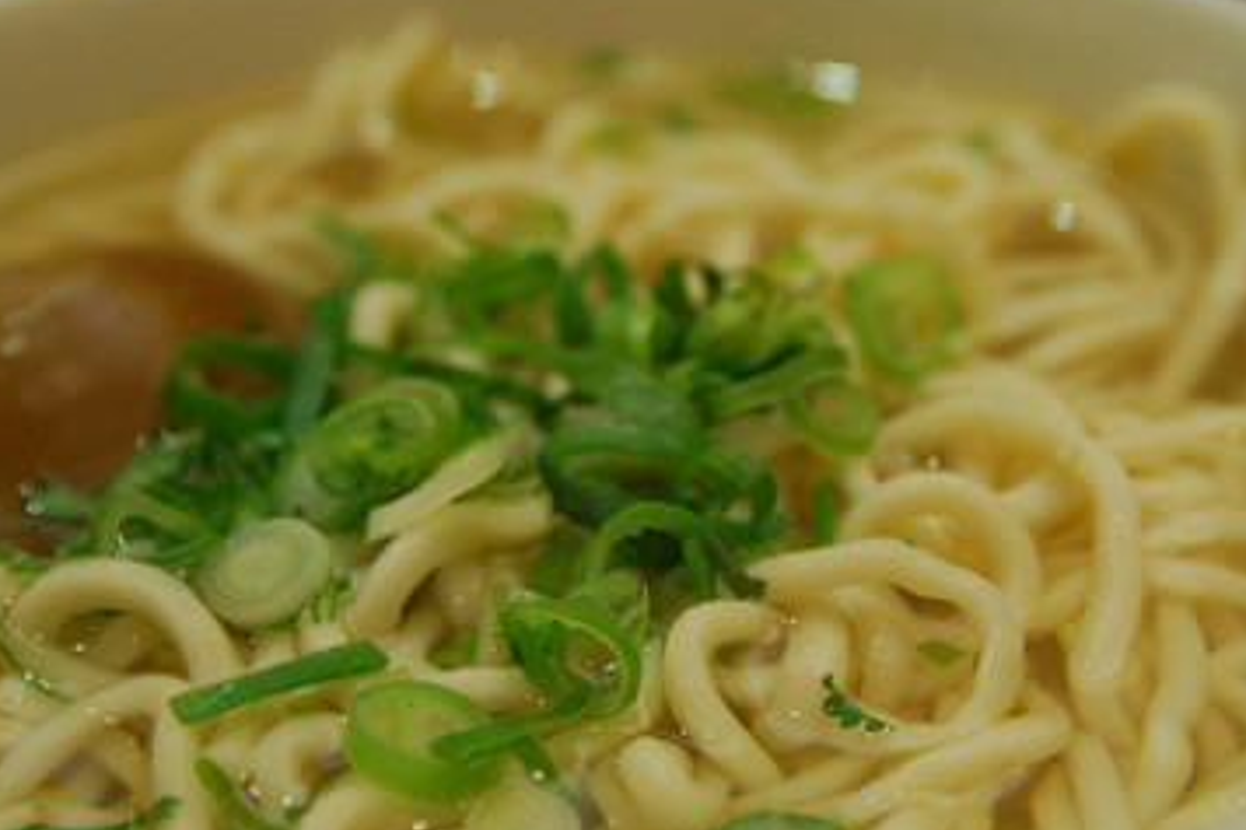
Does the scallion slice at (278, 681) sit beyond the 17 inches mark from the camera? Answer: no
Please verify whether the lens is less than 7.1 inches from pixel (82, 471). Answer: no
Distance of pixel (194, 649) from the lens? Answer in inches. Answer: 10.3 inches
Looking at this photo, what's the depth of pixel (33, 695)? Answer in inches. Answer: 10.4 inches
What's the range from the camera to pixel (1125, 551)? Answer in inches. Answer: 10.8 inches
Determine the distance from pixel (1125, 551) to the scallion slice at (278, 681). Answer in inches. Answer: 3.1 inches
How far from pixel (33, 695) is pixel (194, 649)? Answer in inches. Answer: 0.6 inches
